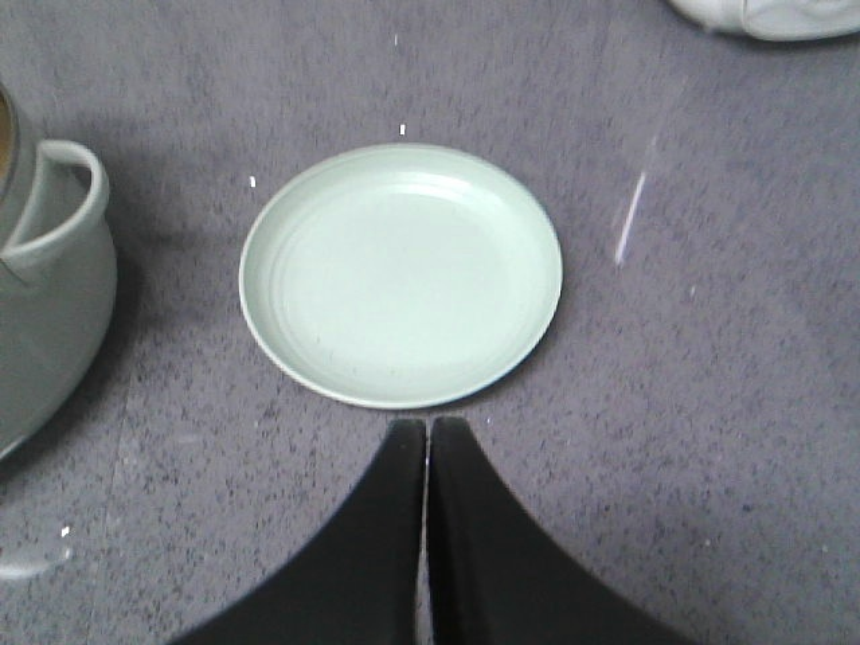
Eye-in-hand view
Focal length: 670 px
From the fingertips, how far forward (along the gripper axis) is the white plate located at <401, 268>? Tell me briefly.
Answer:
Roughly 30.4 centimetres ahead of the tips.
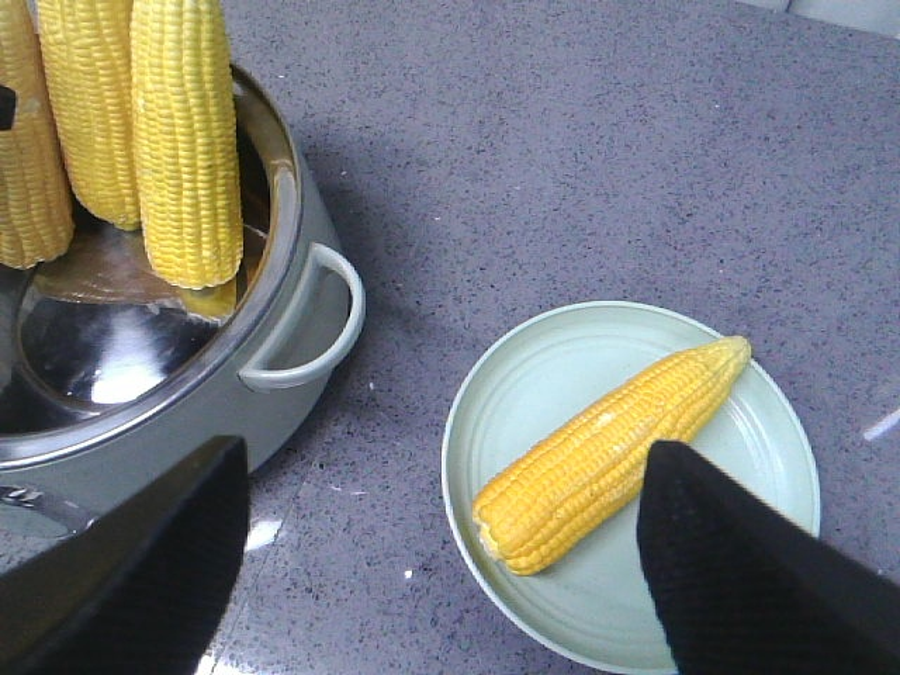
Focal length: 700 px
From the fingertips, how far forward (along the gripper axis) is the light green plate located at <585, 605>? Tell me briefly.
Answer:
Roughly 18.0 centimetres ahead of the tips.
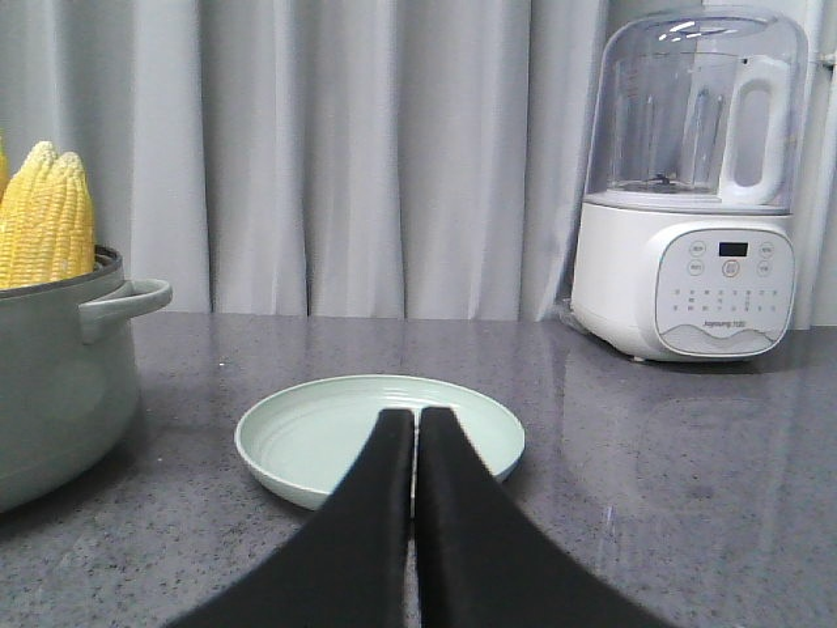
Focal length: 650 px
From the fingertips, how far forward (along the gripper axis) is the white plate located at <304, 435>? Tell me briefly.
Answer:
Roughly 30.5 centimetres ahead of the tips.
